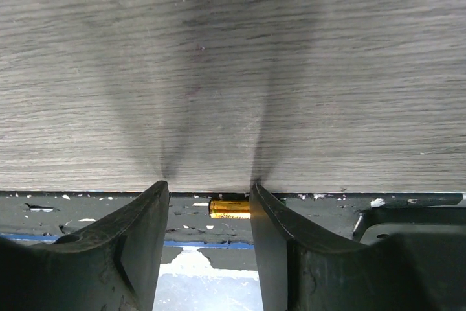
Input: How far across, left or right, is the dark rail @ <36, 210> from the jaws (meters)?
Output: left: 0.124 m
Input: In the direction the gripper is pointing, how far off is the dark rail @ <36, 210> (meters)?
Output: 0.014 m
